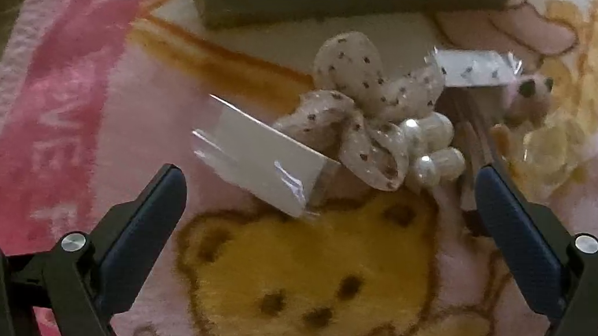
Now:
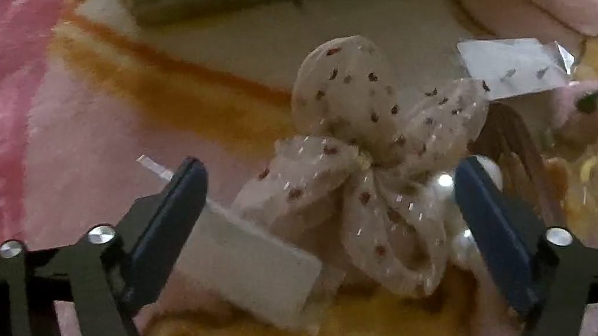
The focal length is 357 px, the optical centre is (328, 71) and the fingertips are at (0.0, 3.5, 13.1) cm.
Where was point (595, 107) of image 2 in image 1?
[532, 91]
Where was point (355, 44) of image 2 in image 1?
[356, 37]
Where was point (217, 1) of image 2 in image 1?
[263, 14]
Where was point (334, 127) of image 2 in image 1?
[339, 88]
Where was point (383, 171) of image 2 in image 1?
[370, 119]
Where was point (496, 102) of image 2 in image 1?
[456, 87]
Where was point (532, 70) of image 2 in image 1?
[487, 70]
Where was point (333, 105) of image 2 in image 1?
[339, 75]
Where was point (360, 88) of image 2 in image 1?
[358, 66]
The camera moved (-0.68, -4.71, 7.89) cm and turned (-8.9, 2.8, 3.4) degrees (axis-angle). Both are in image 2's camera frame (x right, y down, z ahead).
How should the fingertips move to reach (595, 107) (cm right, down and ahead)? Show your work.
Match in image 1: (532, 91)
Lens distortion: too large to triangulate
Depth ≈ 14.8 cm
Right of the camera ≈ 14.0 cm
Down from the camera ≈ 1.9 cm
From the fingertips = (right, down, depth) - fingertips = (14.0, 1.9, 14.8) - (0.0, 3.5, 13.1) = (14.0, -1.6, 1.7) cm
Would the fingertips close on that exact spot? no
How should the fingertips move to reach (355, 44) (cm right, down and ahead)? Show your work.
Match in image 1: (356, 37)
Lens distortion: small
Without the rotation = (356, 37) rotated by (8.9, -2.8, -3.4) degrees = (335, -21)
Shift in y = -21 - 44 = -65 px
Pixels from centre = -21 - 71 = -92 px
Depth = (focal length · move down - pixels from centre · move ahead) / shift = (357 · (-4.71) - (-92) · 7.89) / (-65) = (-1681.47 - (-725.88)) / (-65) = -955.59 / (-65) = 14.7 cm
Right of the camera = (x - centre x) · depth / focal length = (355 - 328) · 14.7 / 357 = 1.1 cm
Down from the camera = (y - centre y) · depth / focal length = (44 - 71) · 14.7 / 357 = -1.1 cm
From the fingertips = (right, down, depth) - fingertips = (1.1, -1.1, 14.7) - (0.0, 3.5, 13.1) = (1.1, -4.6, 1.6) cm
Would the fingertips close on that exact spot? no
